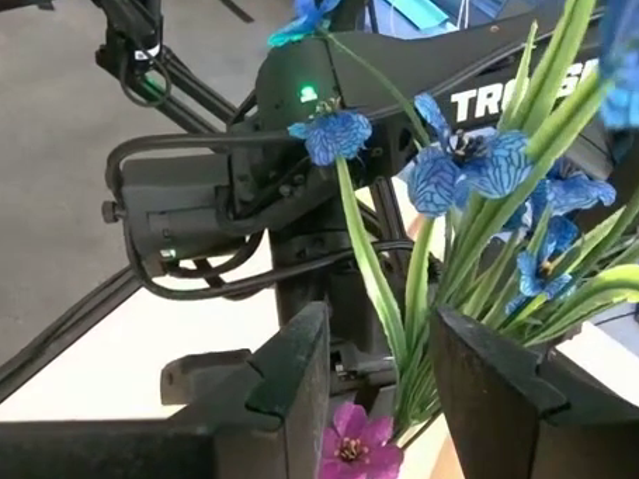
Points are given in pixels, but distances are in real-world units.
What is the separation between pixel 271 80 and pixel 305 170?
0.046 m

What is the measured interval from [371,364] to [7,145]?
163.4cm

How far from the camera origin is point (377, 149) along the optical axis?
21.0cm

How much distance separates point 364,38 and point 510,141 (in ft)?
0.402

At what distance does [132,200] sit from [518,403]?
22.9 cm

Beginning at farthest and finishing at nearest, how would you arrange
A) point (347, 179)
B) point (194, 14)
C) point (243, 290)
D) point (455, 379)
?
1. point (194, 14)
2. point (243, 290)
3. point (347, 179)
4. point (455, 379)

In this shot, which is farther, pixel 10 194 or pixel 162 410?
pixel 10 194

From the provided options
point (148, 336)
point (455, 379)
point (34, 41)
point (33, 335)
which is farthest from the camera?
point (34, 41)

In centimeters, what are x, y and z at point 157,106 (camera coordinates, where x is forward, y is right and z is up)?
(61.5, -21.3, 17.7)

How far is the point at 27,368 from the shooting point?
0.391 meters

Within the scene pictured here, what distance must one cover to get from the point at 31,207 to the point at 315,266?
1.431 metres

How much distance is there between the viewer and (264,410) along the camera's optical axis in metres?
0.059

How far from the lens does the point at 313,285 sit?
9.41 inches

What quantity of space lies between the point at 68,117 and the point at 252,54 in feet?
3.060

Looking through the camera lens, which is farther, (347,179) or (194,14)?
(194,14)

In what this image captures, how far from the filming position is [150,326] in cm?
44.5

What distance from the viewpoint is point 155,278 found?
0.922 feet

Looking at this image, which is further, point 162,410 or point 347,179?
point 162,410

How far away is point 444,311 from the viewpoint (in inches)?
3.85

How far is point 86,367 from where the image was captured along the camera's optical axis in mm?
406

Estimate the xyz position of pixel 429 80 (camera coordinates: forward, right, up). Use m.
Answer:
(0.206, 0.050, 0.073)

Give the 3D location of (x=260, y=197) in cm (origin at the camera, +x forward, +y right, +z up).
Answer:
(22.9, -2.9, 2.1)

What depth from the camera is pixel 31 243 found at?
1.326m
